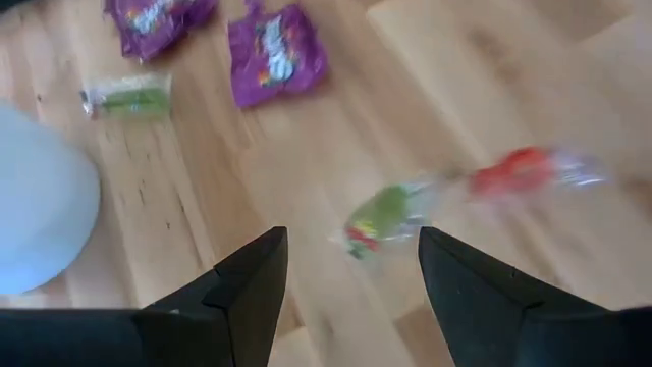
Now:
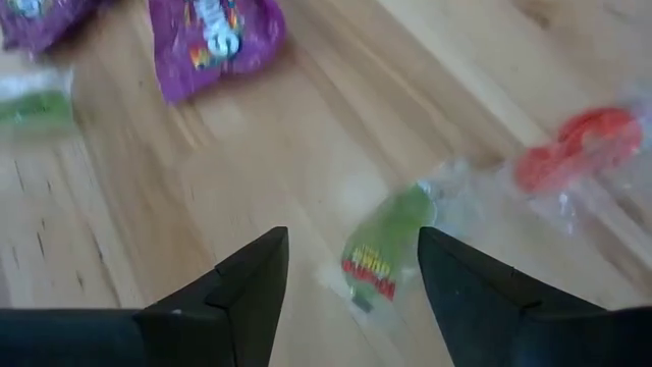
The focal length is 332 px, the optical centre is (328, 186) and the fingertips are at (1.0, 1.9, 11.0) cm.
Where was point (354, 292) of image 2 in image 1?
[352, 246]
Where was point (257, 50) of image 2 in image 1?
[304, 77]
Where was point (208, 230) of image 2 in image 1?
[257, 199]
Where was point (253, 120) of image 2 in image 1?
[297, 127]
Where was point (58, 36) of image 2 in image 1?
[161, 49]
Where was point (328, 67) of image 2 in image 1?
[352, 93]
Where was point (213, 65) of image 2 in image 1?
[272, 85]
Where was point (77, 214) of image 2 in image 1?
[167, 178]
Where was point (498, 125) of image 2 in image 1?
[462, 148]
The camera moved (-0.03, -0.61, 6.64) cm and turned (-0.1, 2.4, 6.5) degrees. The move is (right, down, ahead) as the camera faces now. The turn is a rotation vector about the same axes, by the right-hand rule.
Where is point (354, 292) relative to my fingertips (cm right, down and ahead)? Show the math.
Same point in image 1: (352, 246)
Lens distortion: small
Without the rotation = (352, 246) rotated by (0.1, -2.4, -6.5) degrees = (345, 243)
Shift in y = 243 − 292 = -49 px
Pixels from centre = 243 − 186 = 57 px
Depth = (focal length × move down − pixels from centre × move ahead) ÷ shift = (332 × (-0.61) − 57 × 6.64) ÷ (-49) = (-202.52 − 378.48) ÷ (-49) = -581 ÷ (-49) = 11.9 cm
Right of the camera = (x − centre x) × depth ÷ focal length = (354 − 328) × 11.9 ÷ 332 = 0.9 cm
Down from the camera = (y − centre y) × depth ÷ focal length = (292 − 186) × 11.9 ÷ 332 = 3.8 cm
From the fingertips = (right, down, depth) − fingertips = (0.9, 3.8, 11.9) − (1.0, 1.9, 11.0) = (-0.1, 1.9, 0.9) cm
If I closed now, would that point be between the fingertips? no
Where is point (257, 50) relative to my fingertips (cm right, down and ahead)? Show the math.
Same point in image 1: (304, 77)
Lens distortion: small
Without the rotation = (304, 77) rotated by (0.1, -2.4, -6.5) degrees = (278, 80)
Shift in y = 80 − 50 = 30 px
Pixels from centre = 80 − 186 = -106 px
Depth = (focal length × move down − pixels from centre × move ahead) ÷ shift = (332 × (-0.61) − (-106) × 6.64) ÷ 30 = (-202.52 − (-703.84)) ÷ 30 = 501.32 ÷ 30 = 16.7 cm
Right of the camera = (x − centre x) × depth ÷ focal length = (257 − 328) × 16.7 ÷ 332 = -3.6 cm
Down from the camera = (y − centre y) × depth ÷ focal length = (50 − 186) × 16.7 ÷ 332 = -6.8 cm
From the fingertips = (right, down, depth) − fingertips = (-3.6, -6.8, 16.7) − (1.0, 1.9, 11.0) = (-4.6, -8.7, 5.7) cm
If I closed now, would that point be between the fingertips? no
